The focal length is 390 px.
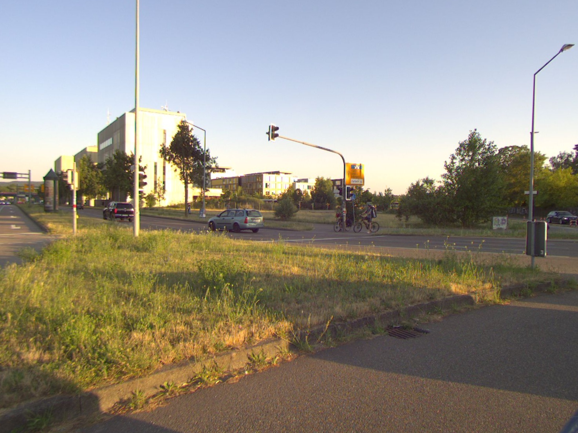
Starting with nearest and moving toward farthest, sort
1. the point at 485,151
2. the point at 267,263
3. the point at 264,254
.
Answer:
the point at 267,263 → the point at 264,254 → the point at 485,151

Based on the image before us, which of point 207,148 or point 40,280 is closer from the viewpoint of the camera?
point 40,280

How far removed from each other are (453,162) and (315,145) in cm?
1392

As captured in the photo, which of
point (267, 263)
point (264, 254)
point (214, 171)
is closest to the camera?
point (267, 263)

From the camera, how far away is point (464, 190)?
32.0 m

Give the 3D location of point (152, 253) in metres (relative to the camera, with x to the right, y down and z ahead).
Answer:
(-3.45, 0.91, 9.81)

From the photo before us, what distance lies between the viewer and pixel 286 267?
812 cm

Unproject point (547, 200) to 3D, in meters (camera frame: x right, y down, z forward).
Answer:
(44.71, -2.69, 67.78)

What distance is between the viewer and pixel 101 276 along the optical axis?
6.67 m

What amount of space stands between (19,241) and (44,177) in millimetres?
35110

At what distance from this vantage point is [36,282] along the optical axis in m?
5.85

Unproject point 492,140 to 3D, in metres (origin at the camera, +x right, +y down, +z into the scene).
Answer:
(15.91, -5.77, 30.58)

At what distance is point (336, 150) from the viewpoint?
26161 mm

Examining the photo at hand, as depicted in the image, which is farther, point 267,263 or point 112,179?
point 112,179

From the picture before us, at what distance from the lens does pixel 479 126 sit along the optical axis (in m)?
31.4

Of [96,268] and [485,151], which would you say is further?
[485,151]

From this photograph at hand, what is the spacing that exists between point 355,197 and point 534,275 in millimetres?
24928

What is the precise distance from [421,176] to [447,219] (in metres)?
4.24

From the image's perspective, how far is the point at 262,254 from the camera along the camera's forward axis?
10.4m

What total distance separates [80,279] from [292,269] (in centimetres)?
385

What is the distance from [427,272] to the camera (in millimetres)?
7669

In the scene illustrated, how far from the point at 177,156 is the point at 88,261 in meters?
36.9

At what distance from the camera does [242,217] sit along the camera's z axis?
23651mm
